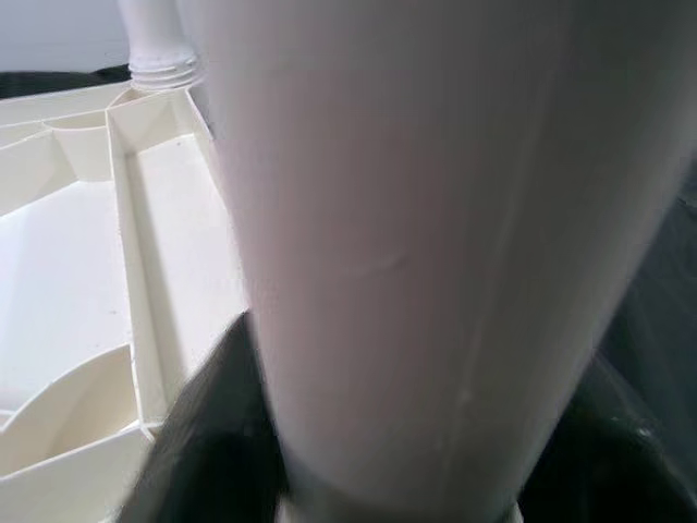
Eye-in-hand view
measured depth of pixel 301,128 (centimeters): 5
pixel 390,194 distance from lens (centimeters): 5
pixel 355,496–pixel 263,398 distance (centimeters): 2
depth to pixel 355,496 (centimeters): 6
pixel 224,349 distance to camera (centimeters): 7
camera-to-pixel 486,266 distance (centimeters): 5
